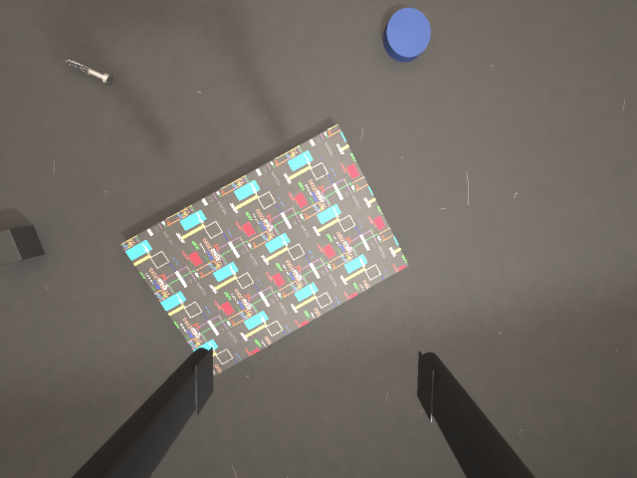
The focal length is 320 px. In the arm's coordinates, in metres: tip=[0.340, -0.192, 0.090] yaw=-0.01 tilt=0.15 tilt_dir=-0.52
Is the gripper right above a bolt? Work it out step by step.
Bolt: at (92, 72)
Where the gripper would land: (297, 272)
Gap right in the picture ≈ -0.184 m
Gap up in the picture ≈ 0.183 m
Picture right, in the arm's axes = (cos(yaw), sin(yaw)) = (cos(-0.01), sin(-0.01)) = (1.000, -0.010)
Picture up, in the arm's axes = (-sin(yaw), cos(yaw)) = (0.010, 1.000)
Move = gap right × picture right + gap up × picture up = -0.184 × (1.000, -0.010) + 0.183 × (0.010, 1.000) = (-0.182, 0.185) m
New position = tip + move = (0.340, -0.192) + (-0.182, 0.185) = (0.158, -0.007) m
Length of the move = √((-0.182)² + 0.185²) = 0.260 m
Lined up (within 0.02 m)? 0.260 ≥ 0.02, so no
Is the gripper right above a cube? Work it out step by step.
Cube: at (19, 244)
Where the gripper would land: (297, 272)
Gap right in the picture ≈ -0.246 m
Gap up in the picture ≈ 0.031 m
Picture right, in the arm's axes = (cos(yaw), sin(yaw)) = (cos(-0.01), sin(-0.01)) = (1.000, -0.010)
Picture up, in the arm's axes = (-sin(yaw), cos(yaw)) = (0.010, 1.000)
Move = gap right × picture right + gap up × picture up = -0.246 × (1.000, -0.010) + 0.031 × (0.010, 1.000) = (-0.246, 0.033) m
New position = tip + move = (0.340, -0.192) + (-0.246, 0.033) = (0.094, -0.159) m
Length of the move = √((-0.246)² + 0.033²) = 0.248 m
Lined up (within 0.02 m)? 0.248 ≥ 0.02, so no
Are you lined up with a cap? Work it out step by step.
Cap: at (406, 35)
Where the gripper would land: (297, 272)
Gap right in the picture ≈ 0.104 m
Gap up in the picture ≈ 0.230 m
Picture right, in the arm's axes = (cos(yaw), sin(yaw)) = (cos(-0.01), sin(-0.01)) = (1.000, -0.010)
Picture up, in the arm's axes = (-sin(yaw), cos(yaw)) = (0.010, 1.000)
Move = gap right × picture right + gap up × picture up = 0.104 × (1.000, -0.010) + 0.230 × (0.010, 1.000) = (0.106, 0.229) m
New position = tip + move = (0.340, -0.192) + (0.106, 0.229) = (0.446, 0.037) m
Length of the move = √(0.106² + 0.229²) = 0.252 m
Lined up (within 0.02 m)? 0.252 ≥ 0.02, so no
